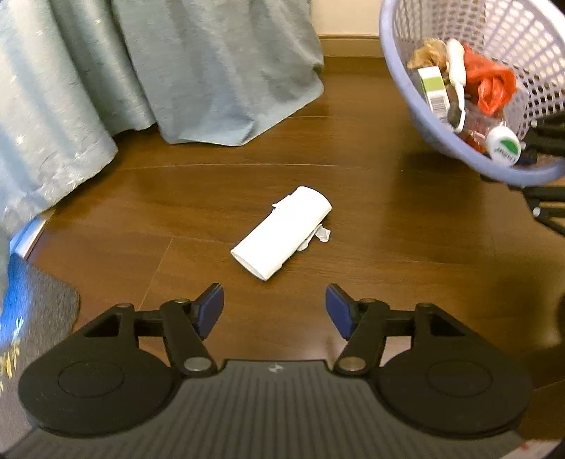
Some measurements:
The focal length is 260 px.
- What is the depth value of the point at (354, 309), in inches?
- Roughly 3.8 in
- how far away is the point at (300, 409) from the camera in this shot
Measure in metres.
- Roughly 0.047 m
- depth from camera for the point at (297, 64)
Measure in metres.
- Roughly 0.420 m
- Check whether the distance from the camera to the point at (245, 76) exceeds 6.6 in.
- Yes
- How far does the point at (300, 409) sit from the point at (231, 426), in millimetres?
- Roughly 15 mm
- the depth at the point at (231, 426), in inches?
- Roughly 1.6 in
